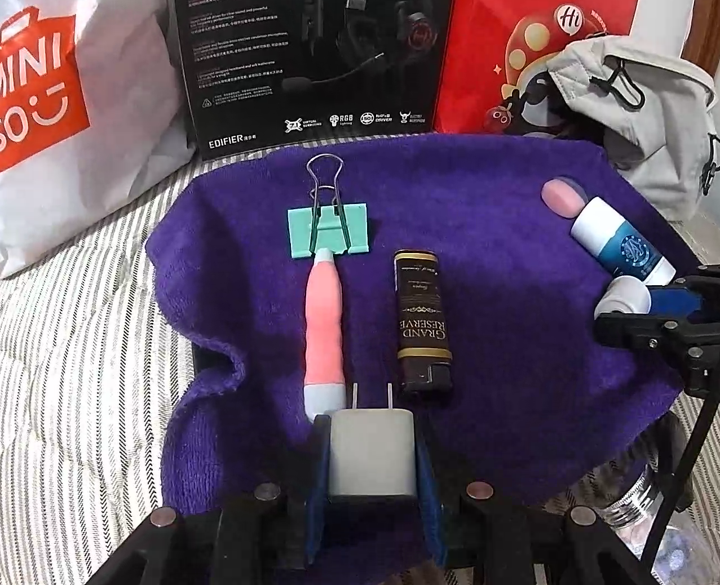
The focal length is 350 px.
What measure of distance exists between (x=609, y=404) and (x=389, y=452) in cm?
12.4

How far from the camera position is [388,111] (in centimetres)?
27.8

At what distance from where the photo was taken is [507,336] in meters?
0.158

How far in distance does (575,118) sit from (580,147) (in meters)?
0.085

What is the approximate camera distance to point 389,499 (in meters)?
0.092

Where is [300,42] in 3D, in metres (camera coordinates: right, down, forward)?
(-0.046, -0.191, 0.209)

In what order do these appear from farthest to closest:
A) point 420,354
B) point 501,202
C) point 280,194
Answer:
point 501,202 → point 280,194 → point 420,354

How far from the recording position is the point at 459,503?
0.224 ft

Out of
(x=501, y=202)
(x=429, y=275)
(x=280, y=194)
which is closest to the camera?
(x=429, y=275)

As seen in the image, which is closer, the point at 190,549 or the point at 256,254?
the point at 190,549

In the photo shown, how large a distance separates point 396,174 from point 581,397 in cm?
17.2

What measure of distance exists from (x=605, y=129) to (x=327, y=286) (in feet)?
1.115

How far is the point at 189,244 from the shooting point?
14.8cm

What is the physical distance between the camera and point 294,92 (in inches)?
9.48

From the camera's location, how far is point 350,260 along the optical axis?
0.184 m

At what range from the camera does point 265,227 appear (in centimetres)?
18.9

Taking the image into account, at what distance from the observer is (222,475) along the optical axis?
8.6 centimetres

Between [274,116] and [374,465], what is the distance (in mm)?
263

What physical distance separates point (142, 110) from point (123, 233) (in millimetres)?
92

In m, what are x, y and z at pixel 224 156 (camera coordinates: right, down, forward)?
(-0.115, -0.119, 0.265)

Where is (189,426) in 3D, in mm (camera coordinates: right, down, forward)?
(-54, 40, 92)

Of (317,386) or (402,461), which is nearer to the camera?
(402,461)

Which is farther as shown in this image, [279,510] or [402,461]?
[402,461]
